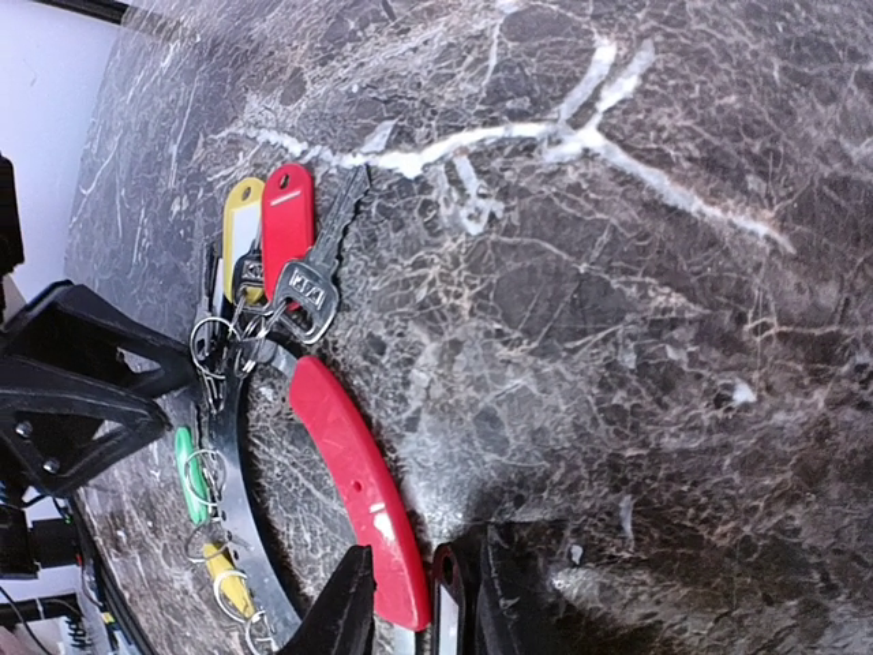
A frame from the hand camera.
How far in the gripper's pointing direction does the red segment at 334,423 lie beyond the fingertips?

around 3.5 cm

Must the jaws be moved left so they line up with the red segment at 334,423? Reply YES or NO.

YES

